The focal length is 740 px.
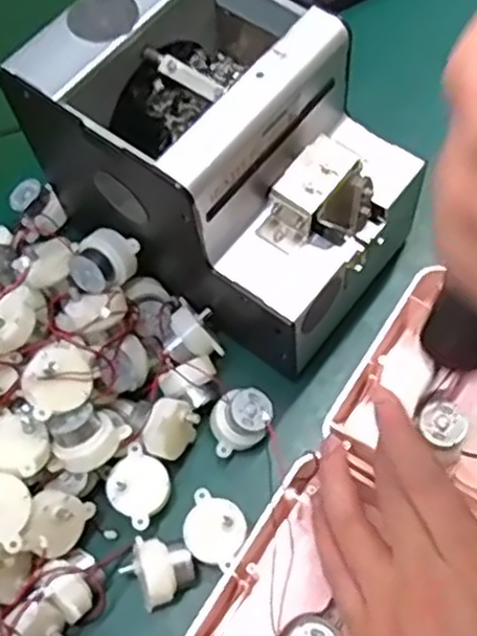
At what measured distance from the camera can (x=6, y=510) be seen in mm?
357

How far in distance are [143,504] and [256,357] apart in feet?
0.358

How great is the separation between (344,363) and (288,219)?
3.97 inches

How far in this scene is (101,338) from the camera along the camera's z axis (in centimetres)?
41.5

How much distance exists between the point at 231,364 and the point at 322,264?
96mm

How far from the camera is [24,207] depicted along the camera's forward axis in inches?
18.69

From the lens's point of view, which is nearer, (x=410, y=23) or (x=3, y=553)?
(x=3, y=553)

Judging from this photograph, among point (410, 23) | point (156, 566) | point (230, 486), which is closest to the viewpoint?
point (156, 566)

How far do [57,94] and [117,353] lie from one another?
0.137 metres

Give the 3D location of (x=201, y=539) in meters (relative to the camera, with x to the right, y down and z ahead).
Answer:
(-0.019, 0.113, 0.380)

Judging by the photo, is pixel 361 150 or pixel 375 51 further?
pixel 375 51

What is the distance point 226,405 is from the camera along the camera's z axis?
40.3cm

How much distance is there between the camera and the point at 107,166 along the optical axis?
0.365 m

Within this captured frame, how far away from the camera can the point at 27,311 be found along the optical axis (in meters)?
0.412

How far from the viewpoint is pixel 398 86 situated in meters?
0.654

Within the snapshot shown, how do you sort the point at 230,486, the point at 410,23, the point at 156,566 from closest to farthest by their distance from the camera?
1. the point at 156,566
2. the point at 230,486
3. the point at 410,23

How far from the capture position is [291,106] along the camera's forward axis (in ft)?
1.217

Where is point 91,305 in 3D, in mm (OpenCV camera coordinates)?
(-80, -7, 414)

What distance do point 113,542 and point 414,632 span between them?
17.8 centimetres

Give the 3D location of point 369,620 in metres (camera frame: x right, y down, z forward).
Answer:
(0.055, 0.127, 0.306)

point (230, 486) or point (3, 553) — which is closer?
point (3, 553)

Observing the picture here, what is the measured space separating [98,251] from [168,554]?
165 millimetres

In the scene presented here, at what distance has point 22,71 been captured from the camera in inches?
14.18
